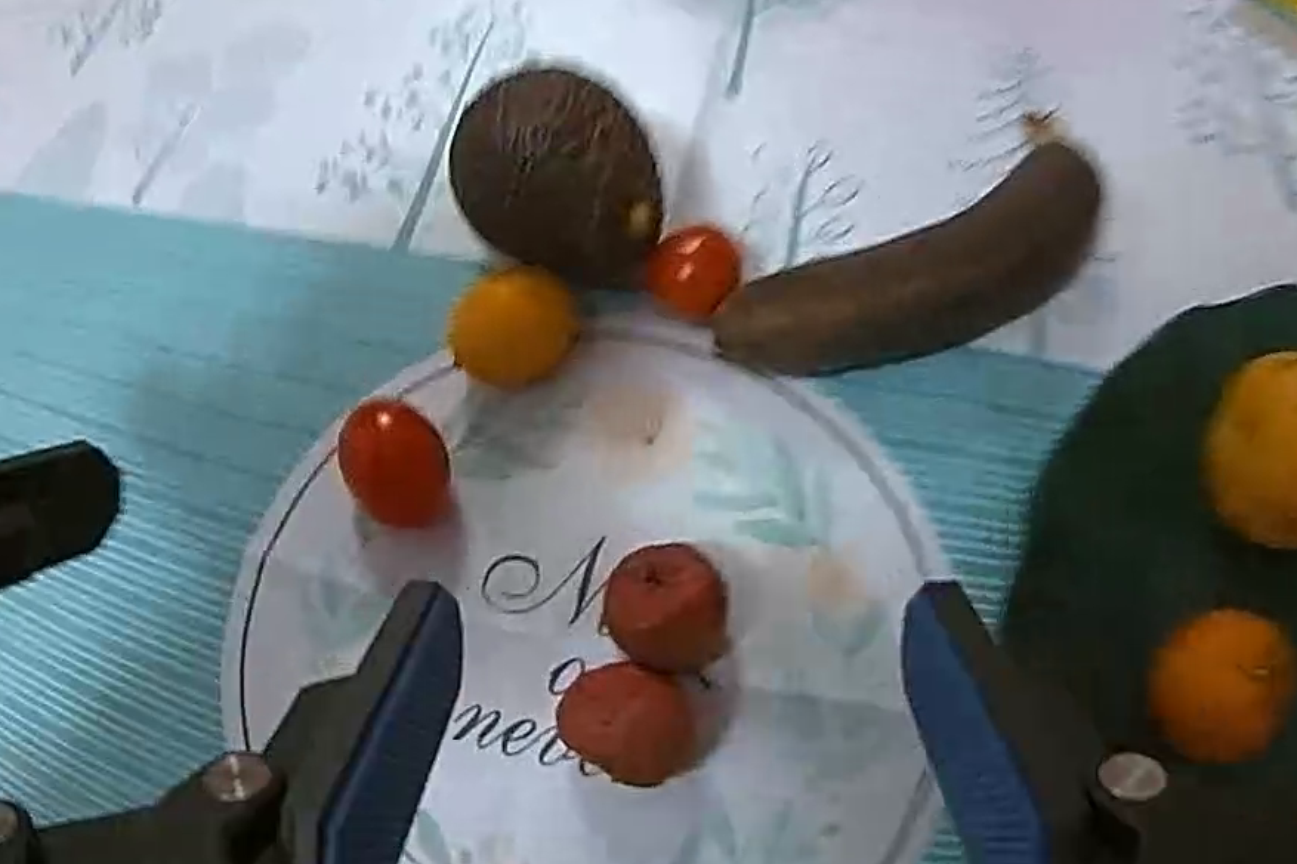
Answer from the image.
Query: Is the yellow fruit at (516, 321) more than 1.8 centimeters wide, edge to edge? Answer in JSON.
Result: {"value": true}
Query: Test: the avocado width greater than 10 centimeters? Answer in JSON.
Result: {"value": false}
Query: depth of the small tomato at (394, 454)
I need it in centimeters. Answer in JSON.
Result: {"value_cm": 22.5}
